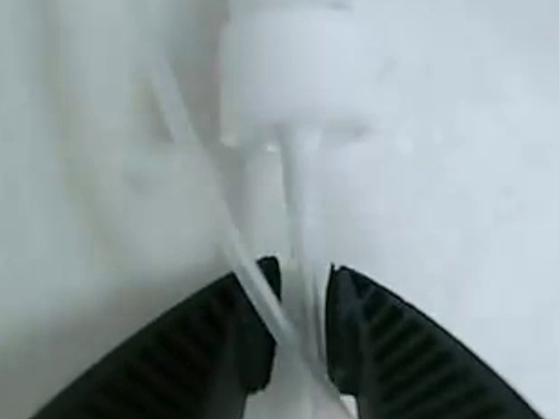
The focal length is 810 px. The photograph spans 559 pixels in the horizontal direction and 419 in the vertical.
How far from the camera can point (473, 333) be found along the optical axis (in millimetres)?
151

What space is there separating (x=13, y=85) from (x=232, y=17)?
0.132 feet

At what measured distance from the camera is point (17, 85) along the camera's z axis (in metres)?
0.15

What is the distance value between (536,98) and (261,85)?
55 millimetres

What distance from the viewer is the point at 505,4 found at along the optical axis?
0.15 m

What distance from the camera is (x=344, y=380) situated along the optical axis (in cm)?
12.2

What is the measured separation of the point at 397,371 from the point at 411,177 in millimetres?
54

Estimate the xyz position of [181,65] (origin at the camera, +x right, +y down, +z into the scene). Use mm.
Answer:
(-18, -26, 149)

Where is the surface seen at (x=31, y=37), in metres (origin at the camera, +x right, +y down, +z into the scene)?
(-0.044, -0.031, 0.147)

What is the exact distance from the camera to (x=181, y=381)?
0.10 m

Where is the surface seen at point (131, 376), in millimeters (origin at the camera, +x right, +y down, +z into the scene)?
(-18, 21, 104)

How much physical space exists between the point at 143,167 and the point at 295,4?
40 mm

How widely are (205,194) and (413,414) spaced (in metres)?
0.07

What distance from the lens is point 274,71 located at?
13.6cm

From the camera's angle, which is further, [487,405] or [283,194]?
[283,194]

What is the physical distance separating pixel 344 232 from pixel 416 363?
0.05 meters

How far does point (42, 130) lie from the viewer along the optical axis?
0.15 metres

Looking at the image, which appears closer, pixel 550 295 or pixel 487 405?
pixel 487 405

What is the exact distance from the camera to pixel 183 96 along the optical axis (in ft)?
0.49

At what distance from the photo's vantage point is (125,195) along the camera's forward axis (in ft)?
0.49
